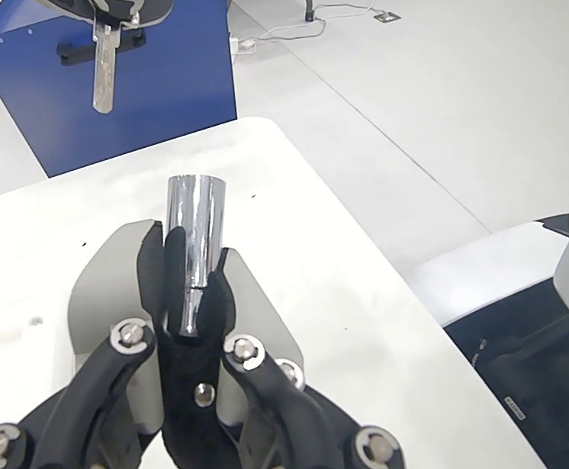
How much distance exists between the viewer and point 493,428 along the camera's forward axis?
1.114 ft

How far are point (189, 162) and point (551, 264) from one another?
0.682 meters

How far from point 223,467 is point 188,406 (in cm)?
2.0

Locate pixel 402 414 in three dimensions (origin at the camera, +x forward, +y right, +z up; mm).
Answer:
(345, 105, -161)

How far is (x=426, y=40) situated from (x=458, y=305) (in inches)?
77.11

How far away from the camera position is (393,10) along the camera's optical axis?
2514mm

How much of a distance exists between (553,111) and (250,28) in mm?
1722

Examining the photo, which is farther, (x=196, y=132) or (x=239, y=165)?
(x=196, y=132)

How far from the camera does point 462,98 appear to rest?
1851 mm

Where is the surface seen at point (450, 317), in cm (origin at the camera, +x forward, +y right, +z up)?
(70.5, 28.5, -14.6)

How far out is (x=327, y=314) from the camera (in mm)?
411

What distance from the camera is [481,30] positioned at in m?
2.283

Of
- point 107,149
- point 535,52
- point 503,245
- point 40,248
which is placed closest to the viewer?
point 40,248

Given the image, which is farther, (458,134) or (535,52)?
(535,52)

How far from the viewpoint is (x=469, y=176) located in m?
1.523

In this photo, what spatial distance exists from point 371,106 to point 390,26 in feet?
2.782

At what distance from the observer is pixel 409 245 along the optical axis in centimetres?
130.9

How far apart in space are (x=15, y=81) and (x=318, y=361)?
63.1 cm

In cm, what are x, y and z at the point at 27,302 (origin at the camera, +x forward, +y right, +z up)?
(37.2, -30.1, -7.9)

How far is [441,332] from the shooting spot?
400mm

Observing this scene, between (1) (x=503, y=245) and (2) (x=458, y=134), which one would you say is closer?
(1) (x=503, y=245)

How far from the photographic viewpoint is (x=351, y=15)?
2.501 meters

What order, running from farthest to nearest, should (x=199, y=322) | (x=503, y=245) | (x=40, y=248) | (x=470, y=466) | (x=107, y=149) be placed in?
1. (x=503, y=245)
2. (x=107, y=149)
3. (x=40, y=248)
4. (x=470, y=466)
5. (x=199, y=322)
